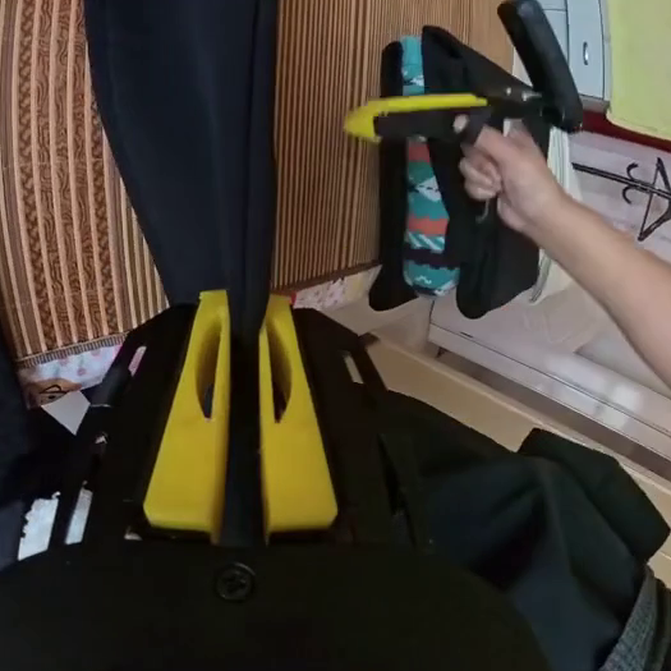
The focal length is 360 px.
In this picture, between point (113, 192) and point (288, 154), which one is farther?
point (288, 154)

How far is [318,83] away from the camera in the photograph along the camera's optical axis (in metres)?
0.30

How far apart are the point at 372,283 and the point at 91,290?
39.5 centimetres

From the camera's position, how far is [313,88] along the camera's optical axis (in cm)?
30.2

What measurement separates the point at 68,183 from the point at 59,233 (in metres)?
0.03

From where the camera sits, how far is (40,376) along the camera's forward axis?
19.9cm

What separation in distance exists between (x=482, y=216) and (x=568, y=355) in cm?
242.1

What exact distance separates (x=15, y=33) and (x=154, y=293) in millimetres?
214

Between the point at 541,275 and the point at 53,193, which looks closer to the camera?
the point at 53,193

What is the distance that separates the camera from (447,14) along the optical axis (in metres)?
0.42

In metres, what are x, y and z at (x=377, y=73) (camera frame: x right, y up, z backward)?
(0.066, 0.305, -0.359)

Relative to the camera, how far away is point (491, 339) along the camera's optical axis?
268.5cm

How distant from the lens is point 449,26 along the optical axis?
1.439 ft

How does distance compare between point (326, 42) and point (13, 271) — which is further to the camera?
point (326, 42)

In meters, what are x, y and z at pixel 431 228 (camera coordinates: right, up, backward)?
(0.123, 0.130, -0.434)

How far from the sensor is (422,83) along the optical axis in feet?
1.14

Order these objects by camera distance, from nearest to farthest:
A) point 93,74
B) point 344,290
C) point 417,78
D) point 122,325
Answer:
point 93,74 < point 122,325 < point 417,78 < point 344,290

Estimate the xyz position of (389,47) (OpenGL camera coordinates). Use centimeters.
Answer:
(8.3, 33.6, -34.7)

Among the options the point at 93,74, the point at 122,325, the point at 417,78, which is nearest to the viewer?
the point at 93,74

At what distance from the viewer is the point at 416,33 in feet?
1.26

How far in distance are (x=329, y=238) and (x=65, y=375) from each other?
1.000 feet

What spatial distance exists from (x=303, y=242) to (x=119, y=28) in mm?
266

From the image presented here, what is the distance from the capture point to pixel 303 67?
28.2 cm
